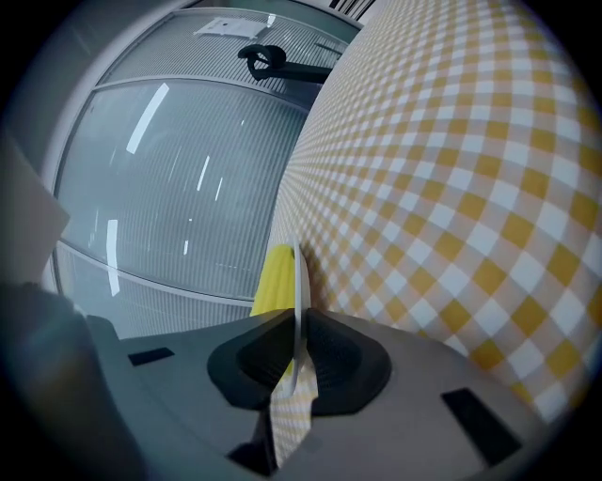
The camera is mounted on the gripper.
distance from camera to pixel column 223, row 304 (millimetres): 618
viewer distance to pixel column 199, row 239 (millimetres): 552
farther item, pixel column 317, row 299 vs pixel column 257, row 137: pixel column 257, row 137
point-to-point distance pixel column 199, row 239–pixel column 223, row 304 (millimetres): 338
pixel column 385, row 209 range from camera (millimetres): 84
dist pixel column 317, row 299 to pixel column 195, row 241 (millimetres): 640
